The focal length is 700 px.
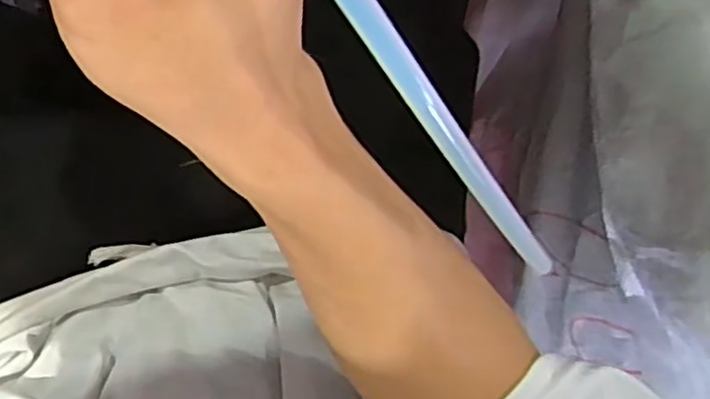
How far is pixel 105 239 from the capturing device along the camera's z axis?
0.464 m

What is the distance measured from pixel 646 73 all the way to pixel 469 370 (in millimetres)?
257

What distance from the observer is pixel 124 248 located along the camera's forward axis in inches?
18.33

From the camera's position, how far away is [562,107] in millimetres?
602

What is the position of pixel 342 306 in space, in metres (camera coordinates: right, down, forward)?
(-0.006, 0.042, 0.283)

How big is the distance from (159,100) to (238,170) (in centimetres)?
3.7

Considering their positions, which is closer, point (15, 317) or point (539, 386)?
point (539, 386)

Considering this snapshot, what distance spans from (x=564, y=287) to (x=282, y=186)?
413mm

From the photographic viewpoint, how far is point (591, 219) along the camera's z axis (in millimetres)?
569

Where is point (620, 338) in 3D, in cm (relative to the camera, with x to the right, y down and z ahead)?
(18.6, 9.7, 54.6)

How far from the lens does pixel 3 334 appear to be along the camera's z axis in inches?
17.74

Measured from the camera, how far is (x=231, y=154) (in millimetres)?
207

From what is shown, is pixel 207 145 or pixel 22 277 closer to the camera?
pixel 207 145

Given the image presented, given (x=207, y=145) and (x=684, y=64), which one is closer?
(x=207, y=145)

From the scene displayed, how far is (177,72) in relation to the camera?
17.8cm

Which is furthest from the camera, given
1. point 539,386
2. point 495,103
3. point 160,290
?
point 495,103

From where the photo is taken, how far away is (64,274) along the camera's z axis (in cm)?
45.8

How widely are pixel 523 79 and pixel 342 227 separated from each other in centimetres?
47.9

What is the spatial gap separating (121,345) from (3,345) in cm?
7.7

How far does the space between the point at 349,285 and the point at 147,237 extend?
0.804 feet

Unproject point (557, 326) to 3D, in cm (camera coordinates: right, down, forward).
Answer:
(15.5, 9.8, 59.2)

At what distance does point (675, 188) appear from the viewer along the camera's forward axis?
44.3cm

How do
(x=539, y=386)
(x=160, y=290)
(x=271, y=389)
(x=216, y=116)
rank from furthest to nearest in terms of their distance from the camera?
1. (x=160, y=290)
2. (x=271, y=389)
3. (x=539, y=386)
4. (x=216, y=116)
